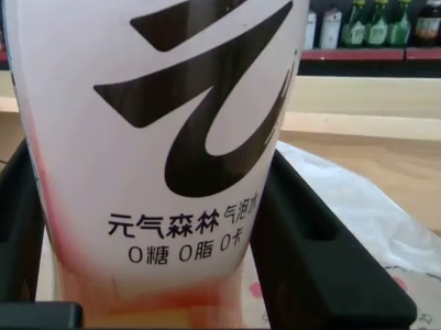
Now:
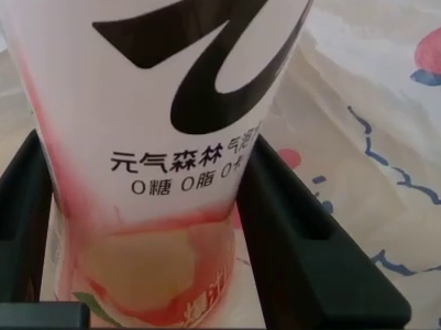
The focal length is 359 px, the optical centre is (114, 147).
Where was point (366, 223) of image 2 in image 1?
hidden
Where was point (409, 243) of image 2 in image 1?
hidden
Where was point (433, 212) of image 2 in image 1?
hidden
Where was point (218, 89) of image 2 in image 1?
on the gripper
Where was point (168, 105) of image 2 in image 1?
moved
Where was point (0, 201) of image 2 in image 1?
on the gripper
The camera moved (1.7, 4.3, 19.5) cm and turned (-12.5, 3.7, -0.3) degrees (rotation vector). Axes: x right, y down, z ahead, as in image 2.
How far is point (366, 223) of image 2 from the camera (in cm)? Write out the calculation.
Match in image 1: hidden, so can't triangulate
Estimated depth ≈ 17.5 cm
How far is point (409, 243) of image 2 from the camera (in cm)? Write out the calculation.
Match in image 1: hidden, so can't triangulate
Estimated depth ≈ 16.2 cm
